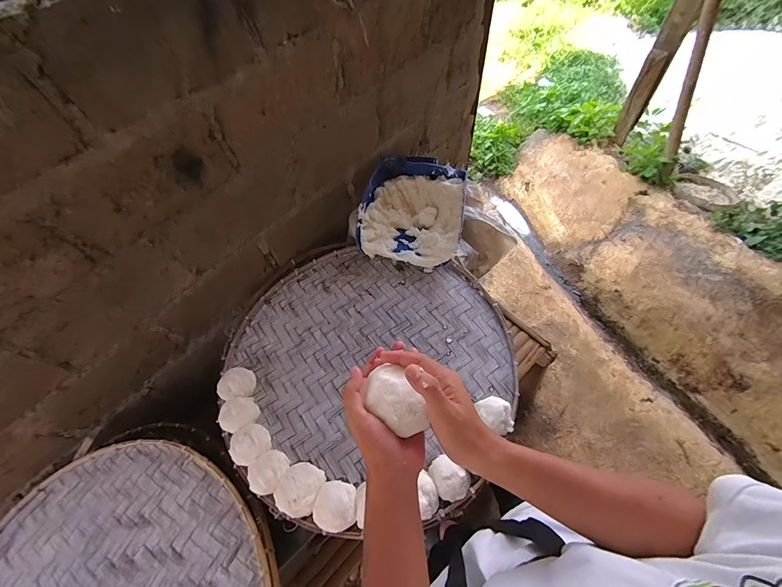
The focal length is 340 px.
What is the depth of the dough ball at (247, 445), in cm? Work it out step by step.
Edges: (231, 459), (268, 431)
Actual span ≈ 10.3 cm
Apparent span = √((268 - 231)² + (459 - 431)²) = 46 px
Depth = focal length × actual span / apparent span = 340 × 10.3 / 46 = 76.1 cm
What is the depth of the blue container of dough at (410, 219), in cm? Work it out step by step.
Edges: (423, 157), (423, 269)
Actual span ≈ 33.5 cm
Apparent span = 269 - 157 = 112 px
Depth = focal length × actual span / apparent span = 340 × 33.5 / 112 = 101.7 cm
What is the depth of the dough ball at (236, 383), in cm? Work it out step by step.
Edges: (217, 384), (257, 384)
Actual span ≈ 9.8 cm
Apparent span = 257 - 217 = 40 px
Depth = focal length × actual span / apparent span = 340 × 9.8 / 40 = 83.3 cm
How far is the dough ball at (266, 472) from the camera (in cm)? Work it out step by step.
Edges: (278, 450), (253, 492)
Actual span ≈ 10.3 cm
Apparent span = √((278 - 253)² + (492 - 450)²) = 49 px
Depth = focal length × actual span / apparent span = 340 × 10.3 / 49 = 71.5 cm
